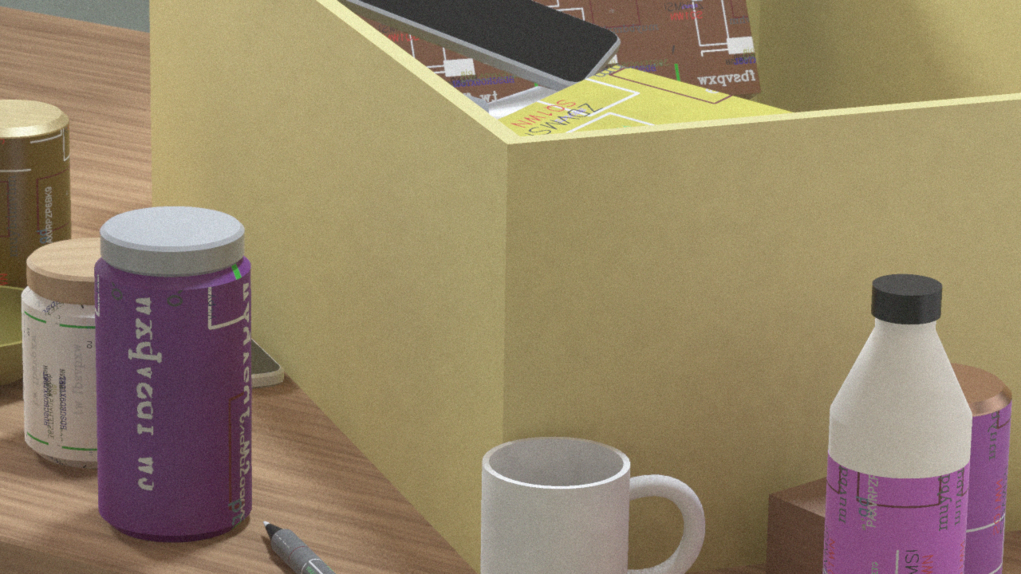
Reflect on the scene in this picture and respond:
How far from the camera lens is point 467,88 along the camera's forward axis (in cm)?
229.1

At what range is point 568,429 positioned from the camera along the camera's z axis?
184.7 cm

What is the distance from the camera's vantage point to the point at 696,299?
6.071 ft

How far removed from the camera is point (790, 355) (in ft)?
6.158

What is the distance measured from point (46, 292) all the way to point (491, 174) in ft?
0.944

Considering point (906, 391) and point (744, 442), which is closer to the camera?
point (906, 391)

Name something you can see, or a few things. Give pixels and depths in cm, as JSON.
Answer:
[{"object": "mug", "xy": [572, 509], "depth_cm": 178.0}, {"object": "jar", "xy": [173, 374], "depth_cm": 188.6}]

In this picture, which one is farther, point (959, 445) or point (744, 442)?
point (744, 442)

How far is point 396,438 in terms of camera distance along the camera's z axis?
1.985m

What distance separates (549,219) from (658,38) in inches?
21.31

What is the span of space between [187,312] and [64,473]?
0.168 m

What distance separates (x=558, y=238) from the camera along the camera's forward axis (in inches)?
71.49

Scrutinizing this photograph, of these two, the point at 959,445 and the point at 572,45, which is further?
the point at 572,45

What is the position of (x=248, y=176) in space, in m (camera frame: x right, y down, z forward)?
(-0.144, -0.061, 2.189)

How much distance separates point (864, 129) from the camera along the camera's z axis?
185.5 cm

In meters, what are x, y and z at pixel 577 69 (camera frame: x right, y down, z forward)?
(0.036, -0.117, 2.137)

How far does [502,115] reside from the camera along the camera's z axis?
209.4 centimetres

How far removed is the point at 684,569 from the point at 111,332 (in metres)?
0.297
